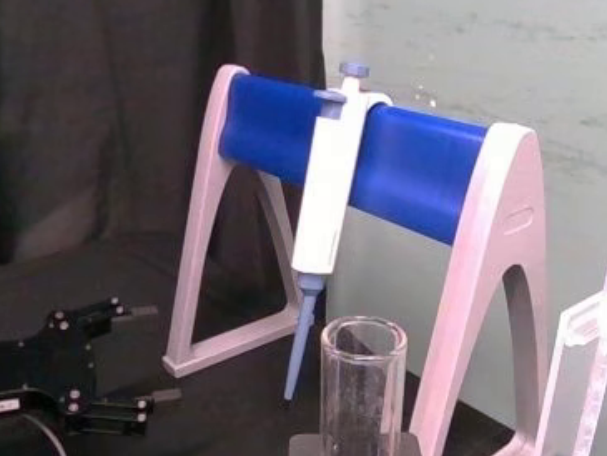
From the test tube seen at (x=358, y=425), how far is point (x=350, y=292)?
(1) 17.4 in (2) 38.2 in
Answer:
2
Judging by depth only, is point (x=404, y=0) nearer to the viewer than the test tube seen at (x=358, y=425)?
(1) Yes (2) No
Answer:
2
For the log: distance between point (x=113, y=388) and point (x=165, y=95)?
(1) 9.2 in (2) 16.4 in
Answer:
2
Say the depth of point (x=165, y=95).
(1) 23.4 in (2) 49.1 in (3) 33.9 in
Answer:
3
When you look at this picture and think about how far things are from the camera, which would you say is nearer, point (x=69, y=170) or point (x=225, y=90)?
(1) point (x=225, y=90) (2) point (x=69, y=170)
Answer:
1
Where along the depth axis is point (x=162, y=227), counting from the camera?
(1) 23.2 in (2) 9.5 in (3) 36.3 in (4) 14.8 in
Answer:
3
Depth comparison between point (x=113, y=388) and point (x=350, y=292): which is farther?
(1) point (x=350, y=292) (2) point (x=113, y=388)
Answer:
1
